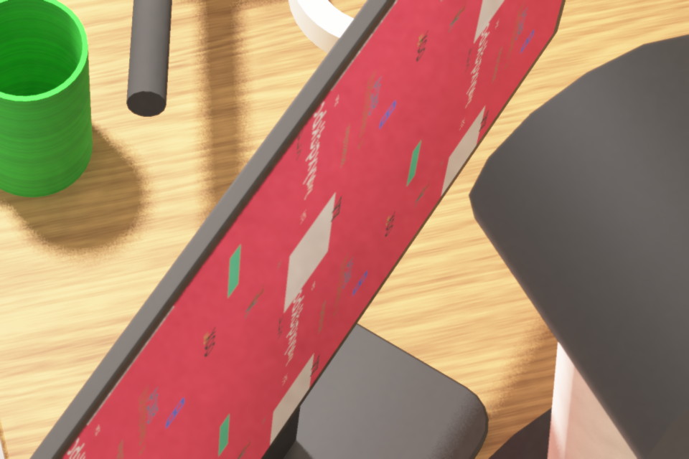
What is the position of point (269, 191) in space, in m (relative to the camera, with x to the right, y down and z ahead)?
(-0.030, -0.015, 1.024)

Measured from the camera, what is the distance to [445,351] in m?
1.483

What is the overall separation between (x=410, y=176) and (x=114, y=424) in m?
0.330

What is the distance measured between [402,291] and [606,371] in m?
0.621

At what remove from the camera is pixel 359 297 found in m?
1.329

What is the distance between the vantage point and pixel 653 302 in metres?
0.859

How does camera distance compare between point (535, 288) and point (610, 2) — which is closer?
point (535, 288)

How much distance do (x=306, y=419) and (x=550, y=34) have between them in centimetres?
26.0

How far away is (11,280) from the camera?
1485 millimetres

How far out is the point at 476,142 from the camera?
1.405m

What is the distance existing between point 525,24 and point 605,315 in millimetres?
496

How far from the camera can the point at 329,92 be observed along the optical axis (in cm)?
103.0

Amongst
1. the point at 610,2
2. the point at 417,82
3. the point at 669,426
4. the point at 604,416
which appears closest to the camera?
the point at 669,426

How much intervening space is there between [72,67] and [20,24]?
0.043 metres

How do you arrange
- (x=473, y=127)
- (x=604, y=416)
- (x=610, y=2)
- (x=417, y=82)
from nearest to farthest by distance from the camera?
1. (x=604, y=416)
2. (x=417, y=82)
3. (x=473, y=127)
4. (x=610, y=2)

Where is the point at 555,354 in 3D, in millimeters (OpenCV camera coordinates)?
(123, 73, 1486)

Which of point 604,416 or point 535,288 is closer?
point 535,288

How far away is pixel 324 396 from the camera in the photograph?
145.4 cm

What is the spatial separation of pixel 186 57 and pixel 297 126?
55.9cm

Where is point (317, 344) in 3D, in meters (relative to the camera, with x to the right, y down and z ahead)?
(-0.014, 0.059, 1.291)

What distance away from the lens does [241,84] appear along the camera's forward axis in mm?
1556

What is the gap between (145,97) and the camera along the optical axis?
1385 millimetres
